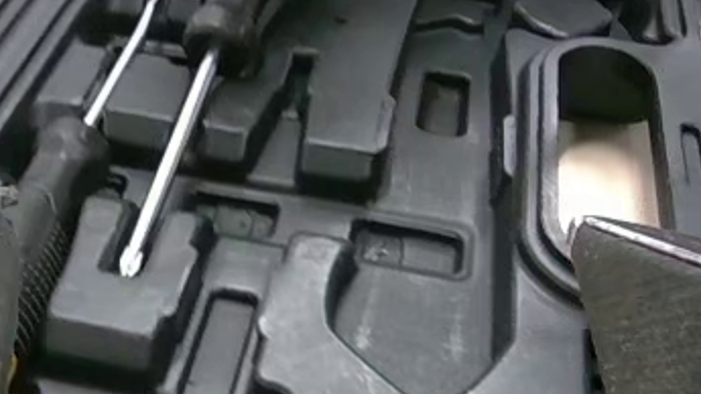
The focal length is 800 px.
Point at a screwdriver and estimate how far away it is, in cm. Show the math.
Pixel: (72, 155)
Edges: (34, 155), (102, 181)
Apparent size = sqrt((102 - 34)**2 + (181 - 155)**2) = 73 px
Real size ~ 1.8 cm
Distance from the camera = focal length * real size / apparent size = 800 * 1.8 / 73 = 19.7 cm
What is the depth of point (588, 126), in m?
0.24
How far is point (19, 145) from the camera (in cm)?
21.2
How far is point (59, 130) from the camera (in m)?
0.20
